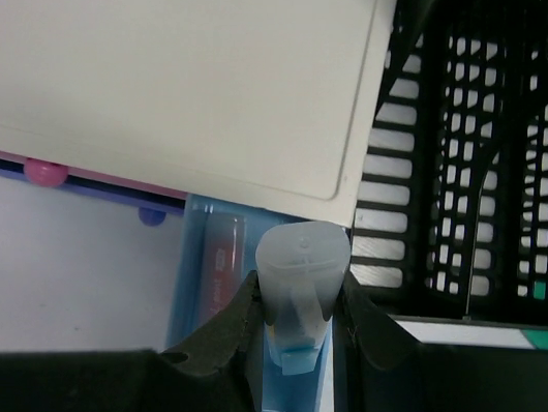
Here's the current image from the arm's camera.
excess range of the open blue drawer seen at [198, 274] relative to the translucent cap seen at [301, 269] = 129 millimetres.
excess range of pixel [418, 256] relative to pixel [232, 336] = 252 millimetres.
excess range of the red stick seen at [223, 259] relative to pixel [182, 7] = 57 millimetres.
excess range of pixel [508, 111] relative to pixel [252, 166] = 62 millimetres.
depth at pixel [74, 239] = 325 millimetres.
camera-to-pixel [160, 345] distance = 324 millimetres.
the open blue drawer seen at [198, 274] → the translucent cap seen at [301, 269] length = 140 millimetres.
